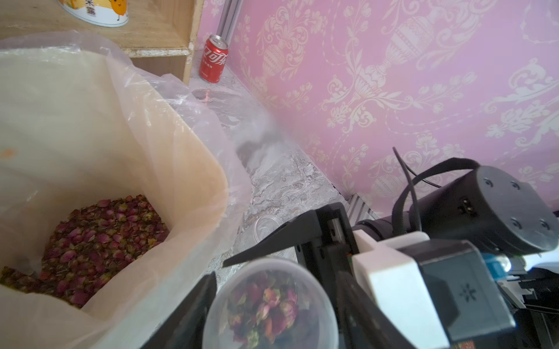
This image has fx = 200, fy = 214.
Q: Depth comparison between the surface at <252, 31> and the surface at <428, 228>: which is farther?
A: The surface at <252, 31>.
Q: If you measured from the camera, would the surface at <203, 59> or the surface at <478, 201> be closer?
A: The surface at <478, 201>.
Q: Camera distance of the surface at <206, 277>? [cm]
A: 8.7 cm.
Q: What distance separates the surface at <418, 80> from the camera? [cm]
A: 49.2 cm.
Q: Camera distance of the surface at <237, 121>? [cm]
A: 61.0 cm.
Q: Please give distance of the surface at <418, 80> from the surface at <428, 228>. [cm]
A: 48.2 cm.
